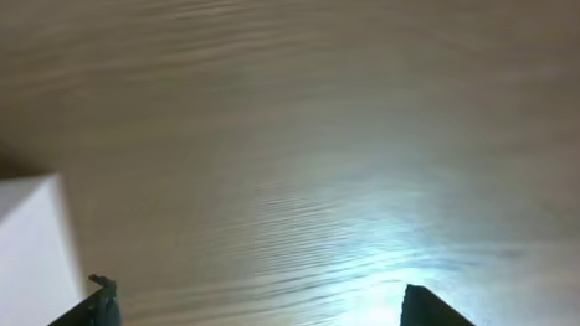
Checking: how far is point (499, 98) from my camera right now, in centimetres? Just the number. 28.1
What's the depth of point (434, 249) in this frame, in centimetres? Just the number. 30.1
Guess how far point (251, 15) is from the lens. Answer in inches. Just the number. 9.0
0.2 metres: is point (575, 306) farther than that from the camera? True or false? True.
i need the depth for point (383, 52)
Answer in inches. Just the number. 10.0
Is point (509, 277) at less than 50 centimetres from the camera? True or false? True.
